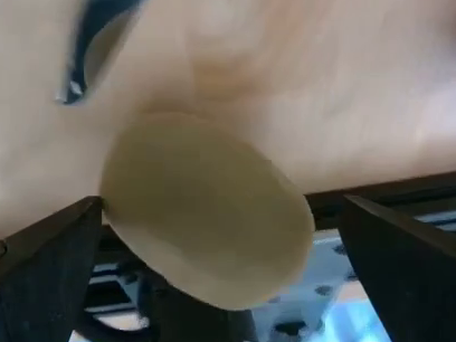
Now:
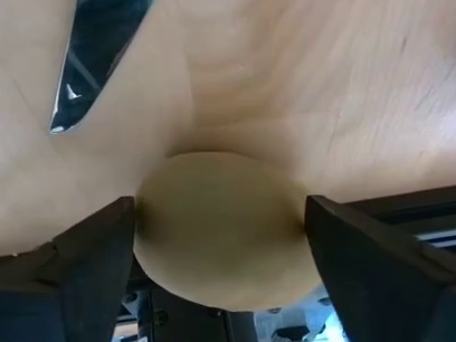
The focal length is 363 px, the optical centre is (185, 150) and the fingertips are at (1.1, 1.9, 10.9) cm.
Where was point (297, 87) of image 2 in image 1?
[290, 64]
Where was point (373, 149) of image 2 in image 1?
[362, 132]
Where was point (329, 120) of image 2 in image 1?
[319, 100]
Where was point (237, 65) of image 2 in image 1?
[234, 40]
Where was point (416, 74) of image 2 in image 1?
[399, 53]
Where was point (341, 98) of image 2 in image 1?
[330, 77]
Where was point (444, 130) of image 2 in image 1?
[429, 113]
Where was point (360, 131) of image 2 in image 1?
[349, 112]
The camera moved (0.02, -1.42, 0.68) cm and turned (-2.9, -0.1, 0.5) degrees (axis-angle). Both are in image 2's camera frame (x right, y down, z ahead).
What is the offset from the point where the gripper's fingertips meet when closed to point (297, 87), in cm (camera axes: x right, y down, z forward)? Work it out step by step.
In image 1: (290, 64)
Lens distortion: small
With the camera's turn undone = (290, 64) rotated by (2.9, 0.1, -0.5) degrees = (291, 43)
Shift in y = 43 - 87 = -44 px
Pixels from centre = 43 - 150 = -107 px
Depth = (focal length · move down - pixels from centre · move ahead) / shift = (363 · (-1.42) - (-107) · 0.68) / (-44) = (-515.46 - (-72.76)) / (-44) = -442.7 / (-44) = 10.1 cm
Right of the camera = (x - centre x) · depth / focal length = (297 - 185) · 10.1 / 363 = 3.1 cm
Down from the camera = (y - centre y) · depth / focal length = (87 - 150) · 10.1 / 363 = -1.8 cm
From the fingertips = (right, down, depth) - fingertips = (3.1, -1.8, 10.1) - (1.1, 1.9, 10.9) = (2.0, -3.7, -0.8) cm
Between the fingers? no
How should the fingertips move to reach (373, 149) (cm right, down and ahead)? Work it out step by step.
In image 1: (362, 132)
Lens distortion: small
With the camera's turn undone = (362, 132) rotated by (2.9, 0.1, -0.5) degrees = (363, 112)
Shift in y = 112 - 149 = -37 px
Pixels from centre = 112 - 150 = -38 px
Depth = (focal length · move down - pixels from centre · move ahead) / shift = (363 · (-1.42) - (-38) · 0.68) / (-37) = (-515.46 - (-25.84)) / (-37) = -489.62 / (-37) = 13.2 cm
Right of the camera = (x - centre x) · depth / focal length = (373 - 185) · 13.2 / 363 = 6.8 cm
Down from the camera = (y - centre y) · depth / focal length = (149 - 150) · 13.2 / 363 = 0.0 cm
From the fingertips = (right, down, depth) - fingertips = (6.8, 0.0, 13.2) - (1.1, 1.9, 10.9) = (5.7, -1.9, 2.3) cm
Between the fingers? no
